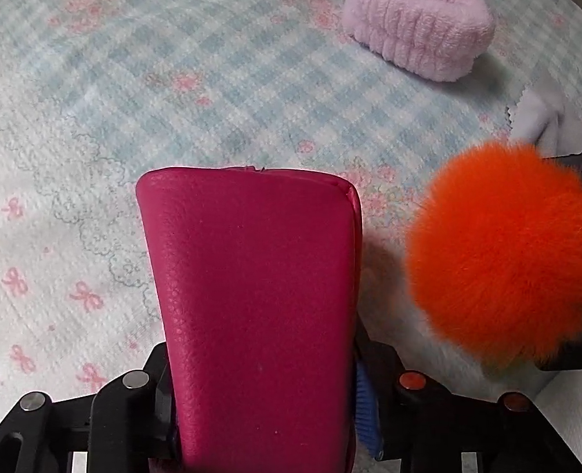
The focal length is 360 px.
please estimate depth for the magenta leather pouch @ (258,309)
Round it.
about 3 inches
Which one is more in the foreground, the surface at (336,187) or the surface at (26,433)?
the surface at (26,433)
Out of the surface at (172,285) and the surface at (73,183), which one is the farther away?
the surface at (73,183)
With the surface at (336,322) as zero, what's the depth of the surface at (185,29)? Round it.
about 3 inches
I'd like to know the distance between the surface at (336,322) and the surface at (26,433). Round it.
about 3 inches
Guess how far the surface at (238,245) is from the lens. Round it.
about 3 inches
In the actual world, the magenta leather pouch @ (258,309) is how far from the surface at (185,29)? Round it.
about 7 inches
